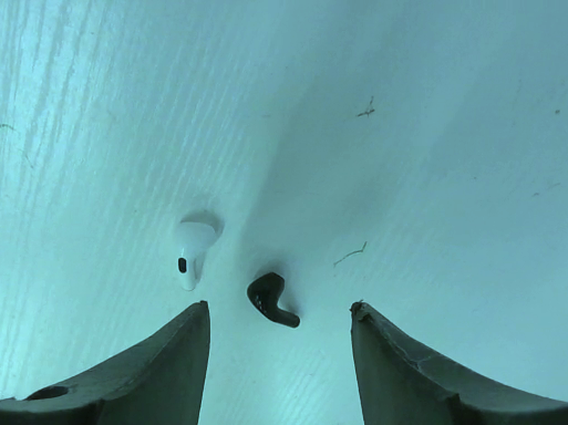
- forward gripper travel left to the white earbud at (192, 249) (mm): 26
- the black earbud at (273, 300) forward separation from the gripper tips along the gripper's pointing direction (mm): 21
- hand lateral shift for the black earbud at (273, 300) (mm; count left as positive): 3
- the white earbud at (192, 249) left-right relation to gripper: left
